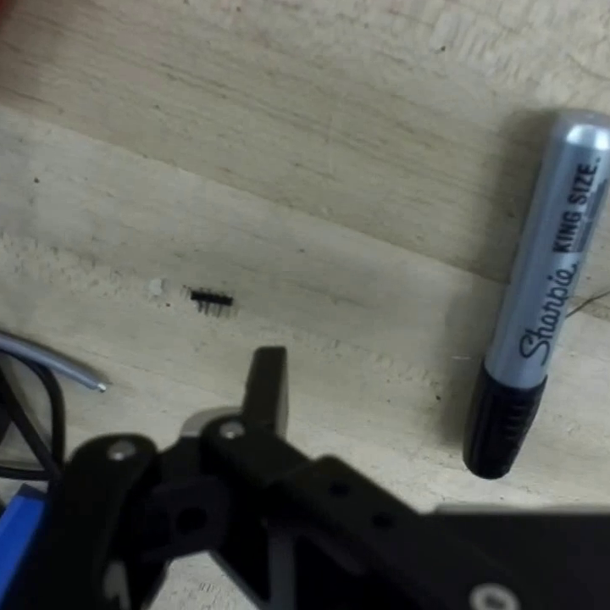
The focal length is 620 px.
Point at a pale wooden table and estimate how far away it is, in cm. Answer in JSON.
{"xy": [302, 152], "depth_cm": 19.4}
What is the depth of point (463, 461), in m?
0.249
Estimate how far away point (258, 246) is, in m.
0.215
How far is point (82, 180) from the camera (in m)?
0.207
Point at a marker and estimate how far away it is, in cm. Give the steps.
Pixel: (544, 272)
Opposite edges: (507, 285), (566, 303)
Size in pixels = √((566 − 507)² + (303 − 285)²) = 62 px
True size ≈ 1.8 cm
Distance = focal length × true size ÷ size in pixels = 620 × 1.8 ÷ 62 = 18.0 cm
